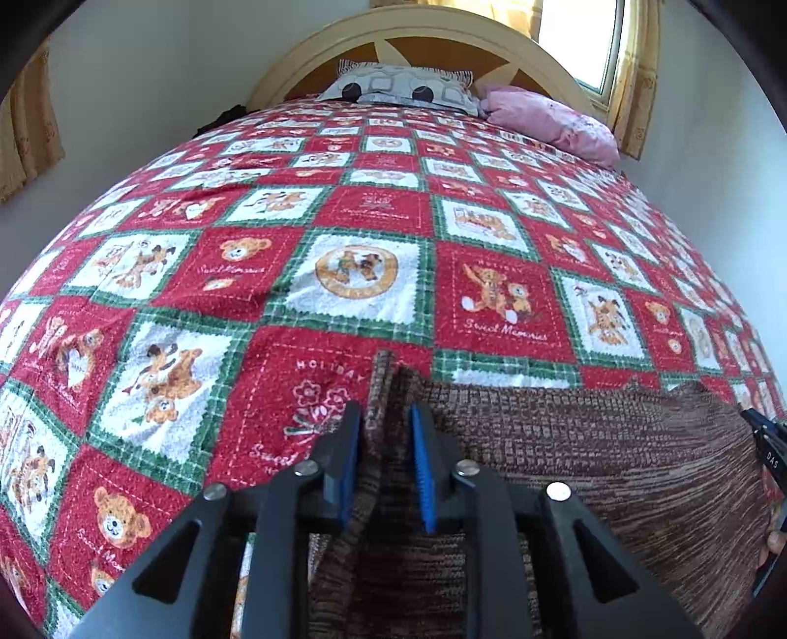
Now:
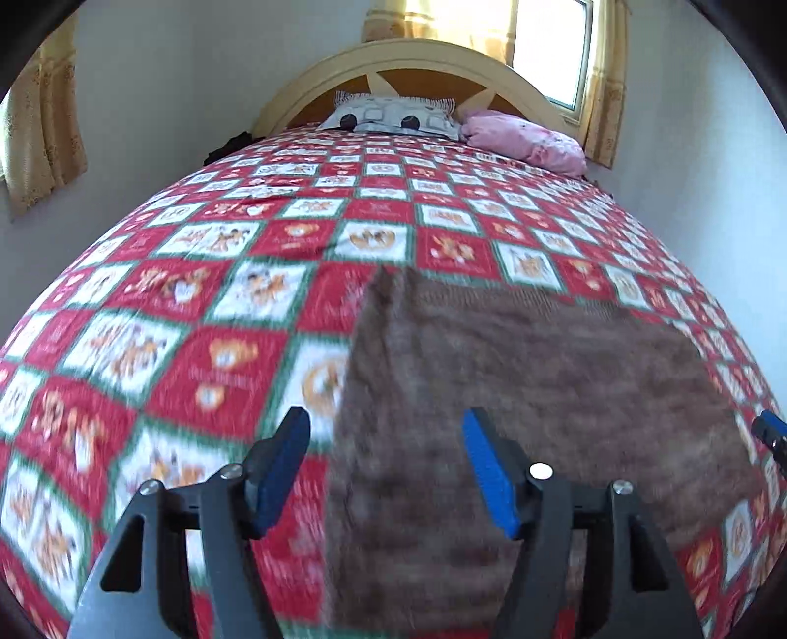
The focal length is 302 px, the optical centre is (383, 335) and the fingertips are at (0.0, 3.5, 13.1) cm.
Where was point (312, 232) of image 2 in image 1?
[258, 253]
